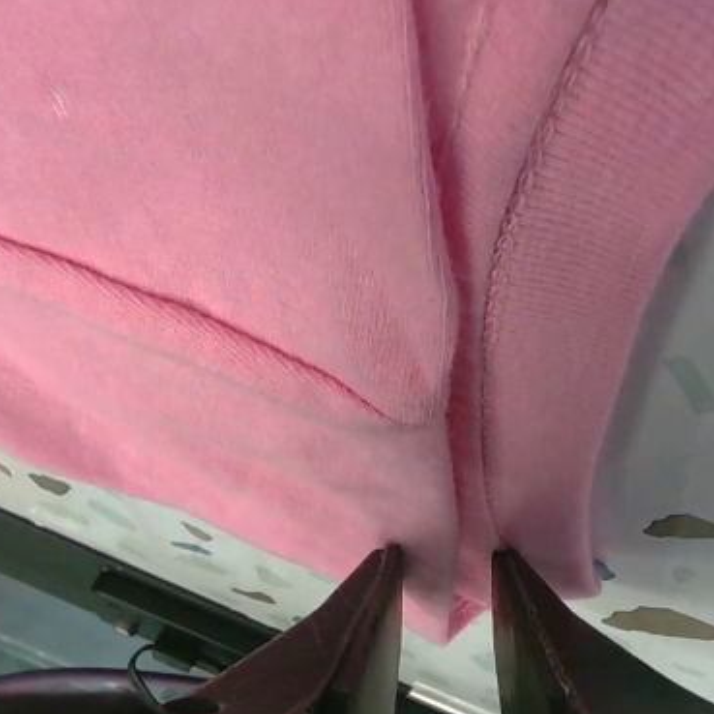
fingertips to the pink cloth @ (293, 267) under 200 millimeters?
Yes.
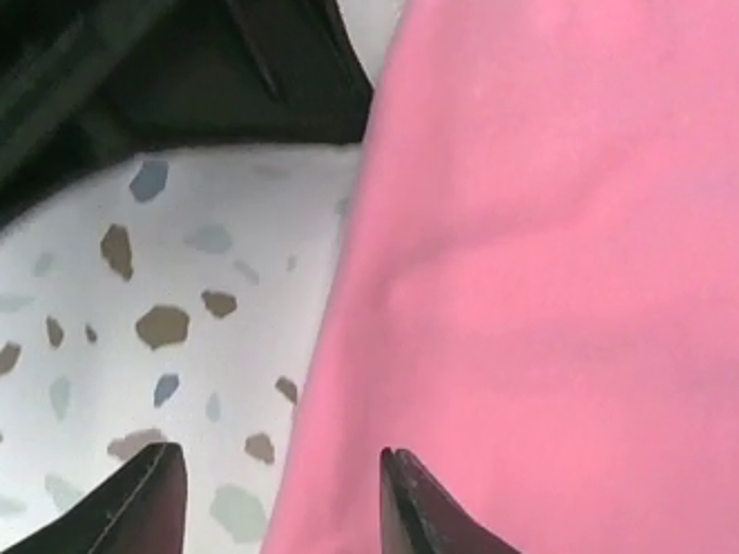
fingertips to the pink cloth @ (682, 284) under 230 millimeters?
Yes.
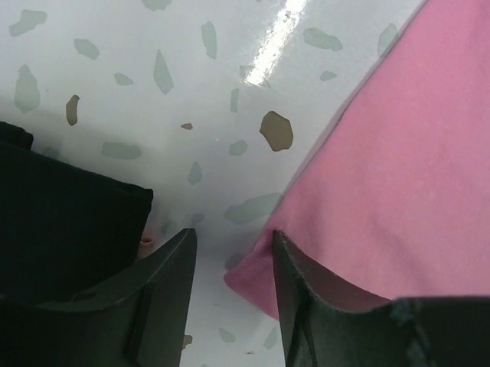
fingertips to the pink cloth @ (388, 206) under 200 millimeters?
Yes.
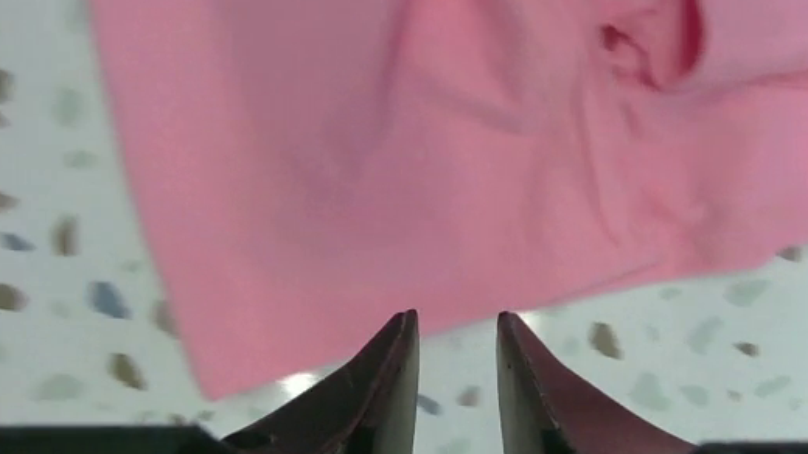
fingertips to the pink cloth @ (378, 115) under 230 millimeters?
Yes.
